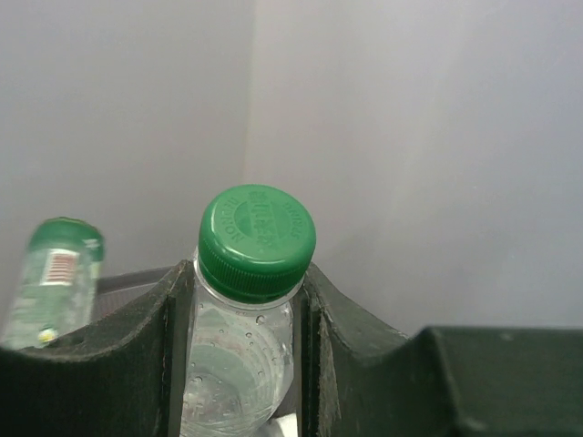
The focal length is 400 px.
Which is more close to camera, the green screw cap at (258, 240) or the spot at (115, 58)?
Looking at the green screw cap at (258, 240) and the spot at (115, 58), what sits nearer the lens is the green screw cap at (258, 240).

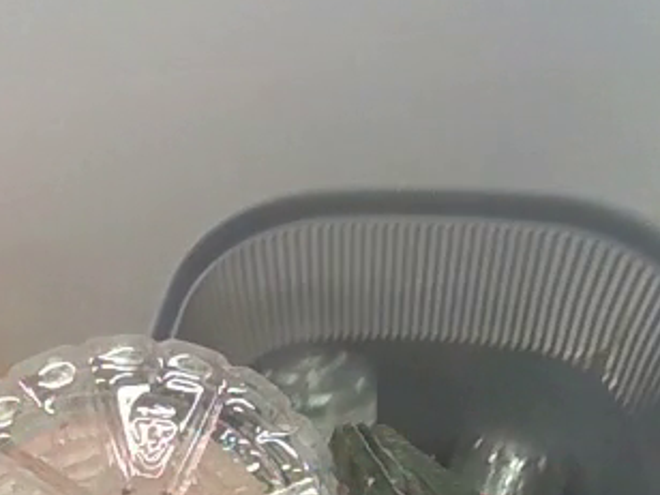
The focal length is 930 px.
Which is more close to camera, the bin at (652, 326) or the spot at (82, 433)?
Looking at the bin at (652, 326) and the spot at (82, 433), what sits nearer the lens is the spot at (82, 433).

